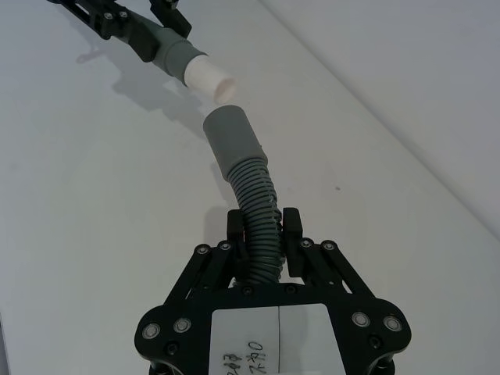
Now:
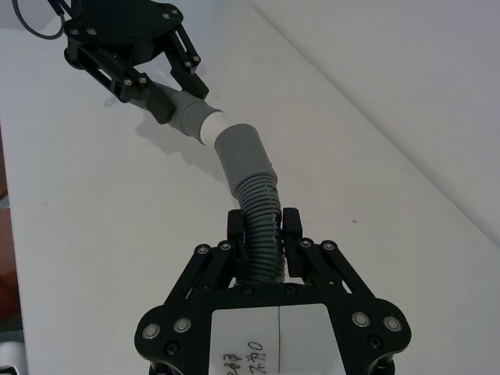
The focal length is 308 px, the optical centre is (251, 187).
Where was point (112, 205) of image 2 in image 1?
[90, 160]
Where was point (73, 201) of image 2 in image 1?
[47, 156]
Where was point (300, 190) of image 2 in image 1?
[283, 148]
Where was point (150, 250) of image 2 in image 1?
[132, 204]
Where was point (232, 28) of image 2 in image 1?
out of view
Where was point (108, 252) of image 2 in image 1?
[88, 207]
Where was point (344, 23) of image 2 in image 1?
out of view
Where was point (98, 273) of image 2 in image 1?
[78, 227]
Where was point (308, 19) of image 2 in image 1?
out of view
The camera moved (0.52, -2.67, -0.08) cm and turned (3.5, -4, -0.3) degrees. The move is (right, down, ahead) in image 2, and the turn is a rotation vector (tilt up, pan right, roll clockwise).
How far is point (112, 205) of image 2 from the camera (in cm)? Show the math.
In image 1: (90, 160)
Lens distortion: small
Without the rotation = (90, 160) rotated by (-3.5, 4, 0.3) degrees = (117, 179)
Disparity in y = 179 − 205 = -26 px
Pixels from centre = 179 − 187 = -8 px
Depth = (focal length × move down − pixels from centre × move ahead) / disparity = (308 × (-2.67) − (-8) × (-0.08)) / (-26) = (-822.36 − 0.64) / (-26) = -823 / (-26) = 31.7 cm
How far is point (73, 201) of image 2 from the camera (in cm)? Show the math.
In image 1: (47, 156)
Lens distortion: small
Without the rotation = (47, 156) rotated by (-3.5, 4, 0.3) degrees = (77, 175)
Disparity in y = 175 − 201 = -26 px
Pixels from centre = 175 − 187 = -12 px
Depth = (focal length × move down − pixels from centre × move ahead) / disparity = (308 × (-2.67) − (-12) × (-0.08)) / (-26) = (-822.36 − 0.96) / (-26) = -823.32 / (-26) = 31.7 cm
